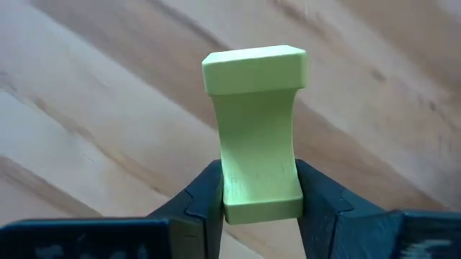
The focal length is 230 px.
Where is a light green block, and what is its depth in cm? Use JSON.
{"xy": [255, 76], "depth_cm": 7.7}
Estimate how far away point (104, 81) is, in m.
0.135
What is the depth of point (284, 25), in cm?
13.0
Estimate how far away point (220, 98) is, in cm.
8.4
